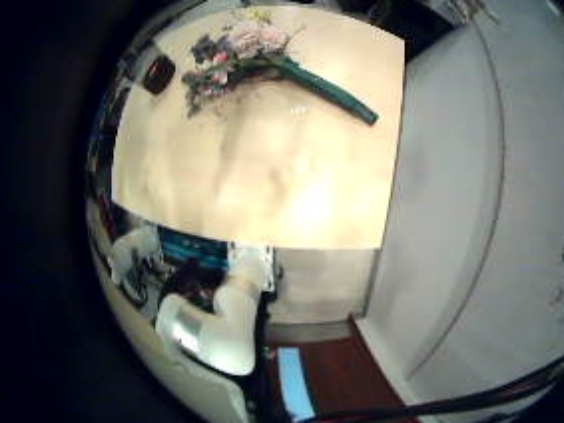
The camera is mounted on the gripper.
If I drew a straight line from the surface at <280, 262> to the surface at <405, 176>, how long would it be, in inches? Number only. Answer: 45.5
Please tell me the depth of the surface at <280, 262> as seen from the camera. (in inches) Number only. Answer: 48.0
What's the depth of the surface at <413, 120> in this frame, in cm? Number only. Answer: 63.6
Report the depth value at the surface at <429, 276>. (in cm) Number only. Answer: 50.4
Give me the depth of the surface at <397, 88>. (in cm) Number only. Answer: 25.3
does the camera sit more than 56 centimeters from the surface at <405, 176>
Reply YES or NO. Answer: YES.
